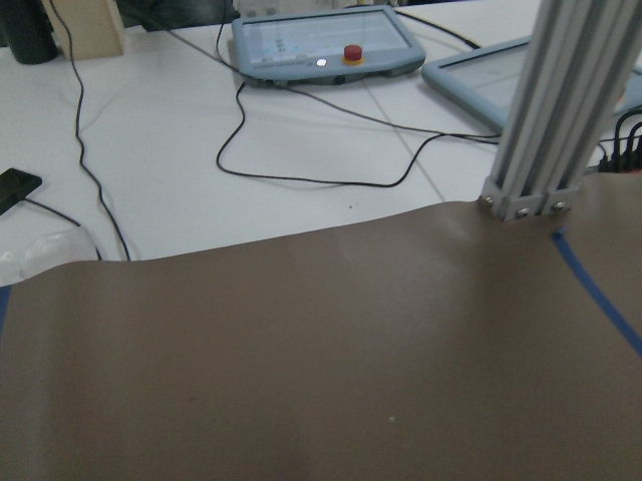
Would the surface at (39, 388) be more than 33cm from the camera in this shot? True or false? false
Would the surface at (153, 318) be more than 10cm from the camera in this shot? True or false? true
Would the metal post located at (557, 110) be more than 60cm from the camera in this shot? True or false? false
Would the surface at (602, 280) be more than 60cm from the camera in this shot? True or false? false
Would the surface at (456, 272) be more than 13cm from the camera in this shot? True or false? true
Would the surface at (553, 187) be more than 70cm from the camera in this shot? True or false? false
